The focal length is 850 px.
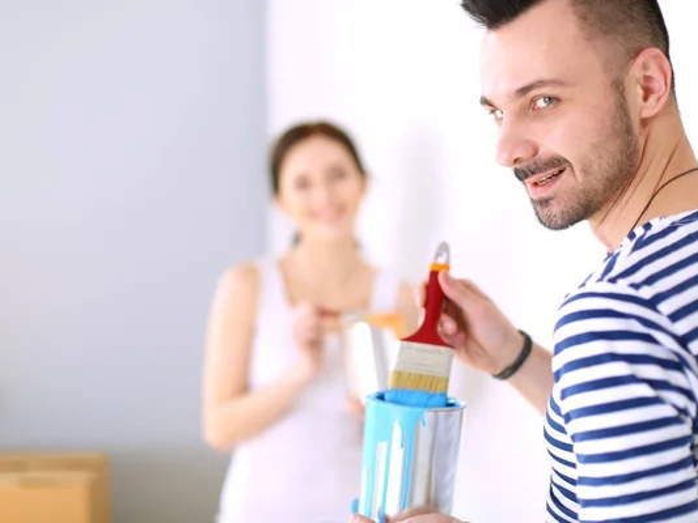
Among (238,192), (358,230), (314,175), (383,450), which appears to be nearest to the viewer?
(383,450)

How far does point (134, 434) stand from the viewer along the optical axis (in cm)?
202

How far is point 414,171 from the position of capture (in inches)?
53.4

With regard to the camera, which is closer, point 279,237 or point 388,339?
point 388,339

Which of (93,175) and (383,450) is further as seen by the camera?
(93,175)

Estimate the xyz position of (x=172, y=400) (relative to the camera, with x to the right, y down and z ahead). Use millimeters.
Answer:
(-421, 332, 2026)

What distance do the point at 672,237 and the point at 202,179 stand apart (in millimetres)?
1592

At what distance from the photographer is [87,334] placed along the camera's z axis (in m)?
1.97

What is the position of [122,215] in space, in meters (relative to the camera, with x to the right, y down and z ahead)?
(-0.53, -0.11, 1.98)

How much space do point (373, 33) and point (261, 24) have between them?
67 cm

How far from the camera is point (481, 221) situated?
1125mm

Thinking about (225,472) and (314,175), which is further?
(225,472)

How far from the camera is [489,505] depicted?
108 cm

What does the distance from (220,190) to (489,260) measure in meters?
1.06

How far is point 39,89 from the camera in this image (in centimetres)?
194

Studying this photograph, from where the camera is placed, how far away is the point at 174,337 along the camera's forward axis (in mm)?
2020

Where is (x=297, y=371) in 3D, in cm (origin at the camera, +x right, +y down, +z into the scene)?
(-8, 17, 127)

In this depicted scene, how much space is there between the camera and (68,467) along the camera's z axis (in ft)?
5.77

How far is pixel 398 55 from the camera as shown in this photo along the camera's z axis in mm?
1352

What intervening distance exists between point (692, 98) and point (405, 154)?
0.67m

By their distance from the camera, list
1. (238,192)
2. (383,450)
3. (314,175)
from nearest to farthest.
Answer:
(383,450) < (314,175) < (238,192)

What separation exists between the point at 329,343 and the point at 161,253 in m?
0.80

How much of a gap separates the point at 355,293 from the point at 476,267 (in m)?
0.31
